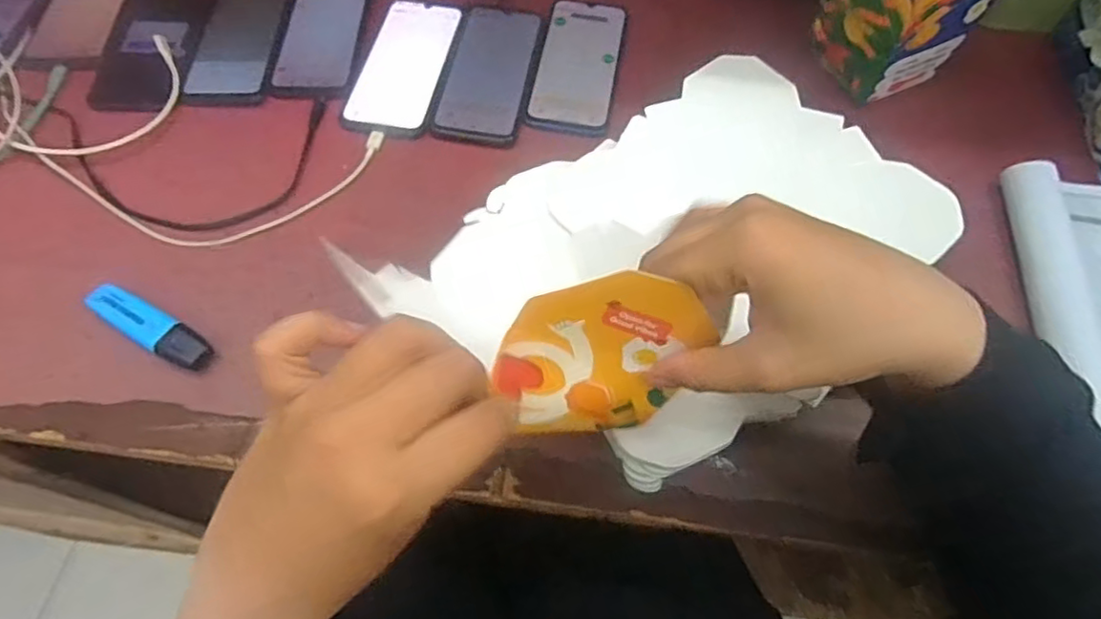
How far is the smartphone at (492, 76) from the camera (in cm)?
59.2
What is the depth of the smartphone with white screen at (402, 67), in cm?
59.0
